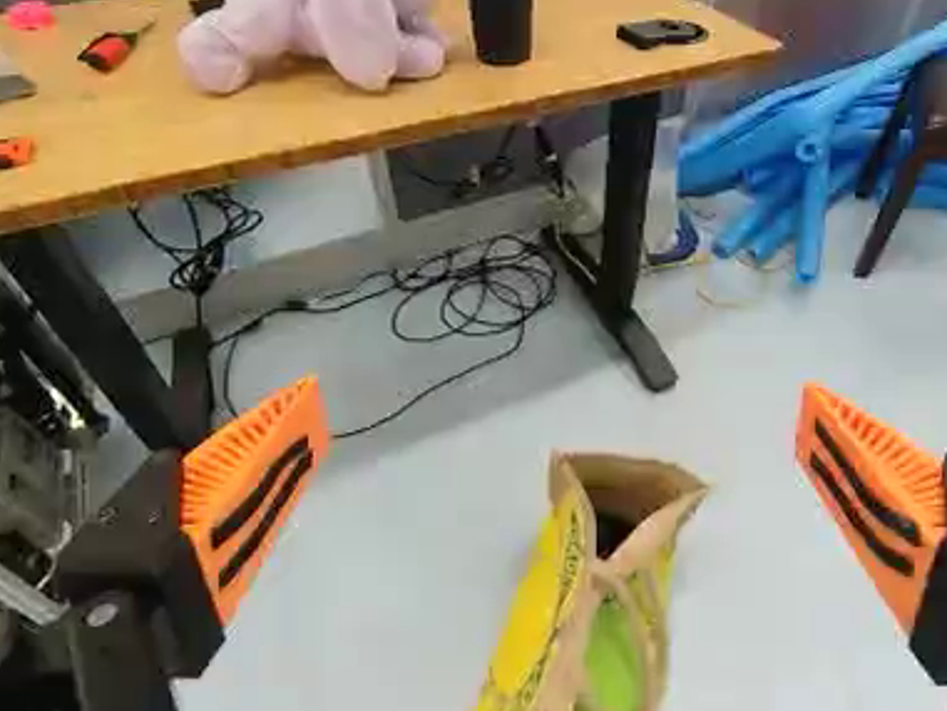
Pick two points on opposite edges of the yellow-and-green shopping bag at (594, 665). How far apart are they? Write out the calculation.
Physical size ≈ 21.8 cm
Edges: (499, 640), (665, 684)
Apparent size = sqrt((665 - 499)^2 + (684 - 640)^2) = 172 px
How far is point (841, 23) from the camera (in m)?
1.761
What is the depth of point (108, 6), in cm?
89.4
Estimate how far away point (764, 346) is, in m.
1.323
